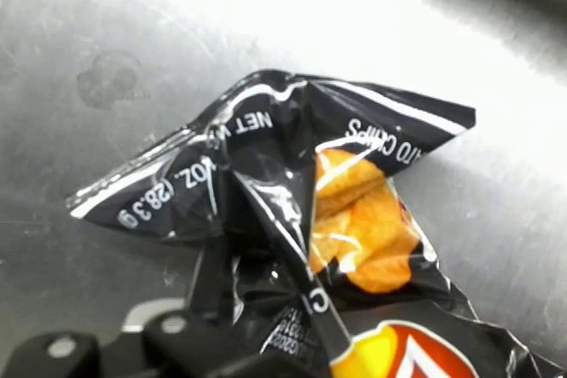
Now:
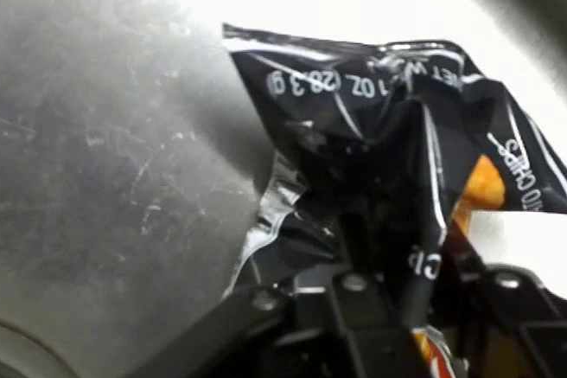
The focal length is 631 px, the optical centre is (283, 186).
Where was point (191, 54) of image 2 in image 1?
[161, 115]
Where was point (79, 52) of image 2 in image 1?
[65, 144]
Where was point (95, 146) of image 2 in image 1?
hidden
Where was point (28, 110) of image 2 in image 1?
[38, 207]
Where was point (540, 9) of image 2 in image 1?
out of view
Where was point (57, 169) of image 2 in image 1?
[78, 250]
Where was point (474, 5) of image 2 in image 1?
out of view
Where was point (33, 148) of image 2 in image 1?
[52, 238]
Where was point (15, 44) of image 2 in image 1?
[10, 154]
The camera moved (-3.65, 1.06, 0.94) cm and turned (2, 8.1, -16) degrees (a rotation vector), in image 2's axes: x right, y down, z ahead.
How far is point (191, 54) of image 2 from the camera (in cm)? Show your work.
Same point in image 1: (161, 115)
Lens distortion: small
Without the rotation = (161, 115) rotated by (-2, -8.1, 16) degrees = (90, 90)
Shift in x = 90 - 191 = -101 px
Pixels from centre = 90 - 283 = -193 px
Depth = (focal length * move right - pixels from centre * move ahead) / shift = (631 * (-3.65) - (-193) * 0.94) / (-101) = (-2303.15 - (-181.42)) / (-101) = -2121.73 / (-101) = 21.0 cm
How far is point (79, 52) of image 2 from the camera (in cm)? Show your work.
Same point in image 1: (65, 144)
Lens distortion: small
Without the rotation = (65, 144) rotated by (-2, -8.1, 16) degrees = (-20, 89)
Shift in x = -20 - 79 = -99 px
Pixels from centre = -20 - 283 = -303 px
Depth = (focal length * move right - pixels from centre * move ahead) / shift = (631 * (-3.65) - (-303) * 0.94) / (-99) = (-2303.15 - (-284.82)) / (-99) = -2018.33 / (-99) = 20.4 cm
